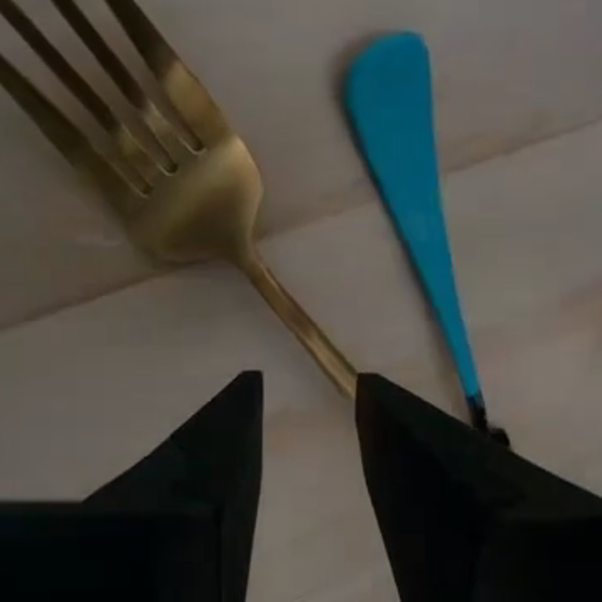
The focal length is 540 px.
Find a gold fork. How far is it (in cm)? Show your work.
Location: (176, 174)
Edges: (120, 217), (227, 126)
Span in the image = sqrt((227 - 120)^2 + (217 - 126)^2) = 140 px
Actual span: about 2.8 cm
Depth = focal length * actual span / span in the image = 540 * 2.8 / 140 = 10.8 cm
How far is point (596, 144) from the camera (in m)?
0.14
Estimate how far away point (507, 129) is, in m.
0.13
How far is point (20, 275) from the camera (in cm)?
10.8
